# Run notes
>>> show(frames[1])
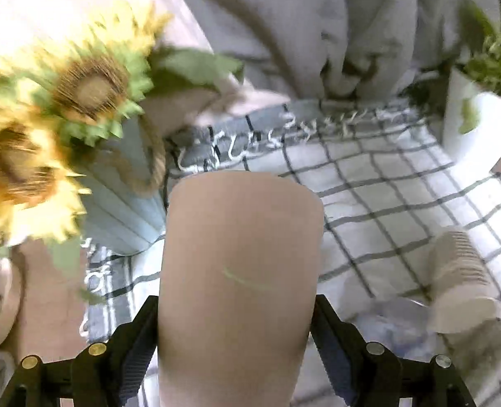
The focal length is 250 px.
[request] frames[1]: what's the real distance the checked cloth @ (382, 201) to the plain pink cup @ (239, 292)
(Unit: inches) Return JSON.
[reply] {"estimate_in": 10.8}
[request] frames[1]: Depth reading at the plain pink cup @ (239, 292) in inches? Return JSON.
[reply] {"estimate_in": 3.2}
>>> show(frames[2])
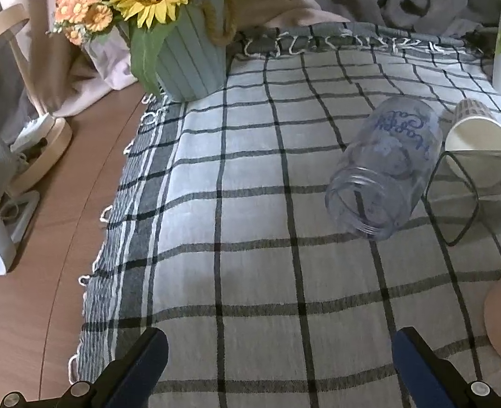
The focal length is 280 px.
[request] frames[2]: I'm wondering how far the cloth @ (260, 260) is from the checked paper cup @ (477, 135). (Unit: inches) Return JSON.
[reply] {"estimate_in": 8.8}
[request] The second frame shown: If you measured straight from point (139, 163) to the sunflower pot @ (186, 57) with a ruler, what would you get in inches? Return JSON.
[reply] {"estimate_in": 5.9}
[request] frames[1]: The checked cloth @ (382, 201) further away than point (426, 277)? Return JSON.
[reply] {"estimate": true}
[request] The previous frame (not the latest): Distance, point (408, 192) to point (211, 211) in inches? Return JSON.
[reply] {"estimate_in": 12.2}
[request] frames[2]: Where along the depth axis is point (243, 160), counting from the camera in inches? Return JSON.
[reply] {"estimate_in": 11.1}
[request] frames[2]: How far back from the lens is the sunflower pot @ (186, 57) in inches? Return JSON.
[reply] {"estimate_in": 13.0}
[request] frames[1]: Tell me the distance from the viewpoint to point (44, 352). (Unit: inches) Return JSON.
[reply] {"estimate_in": 8.1}
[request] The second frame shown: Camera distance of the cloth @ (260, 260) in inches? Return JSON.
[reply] {"estimate_in": 8.3}
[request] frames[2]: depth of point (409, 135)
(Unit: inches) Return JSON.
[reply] {"estimate_in": 6.9}
